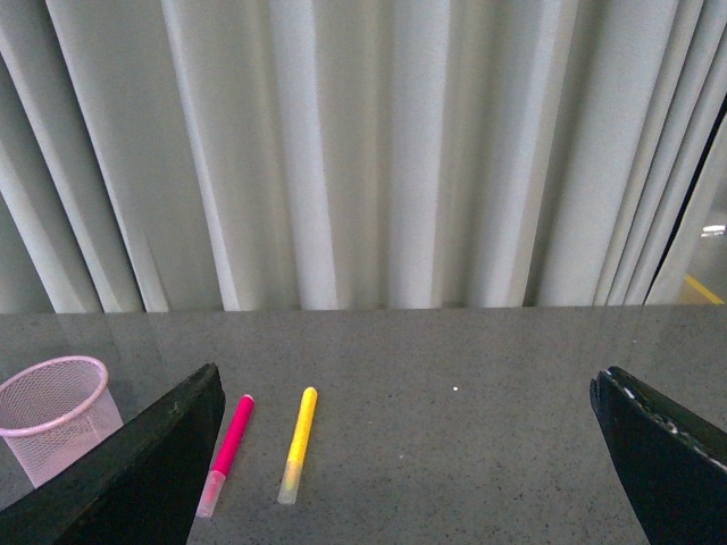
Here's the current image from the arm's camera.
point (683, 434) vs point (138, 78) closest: point (683, 434)
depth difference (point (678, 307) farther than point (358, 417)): 17 centimeters
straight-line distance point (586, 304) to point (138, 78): 66 centimeters
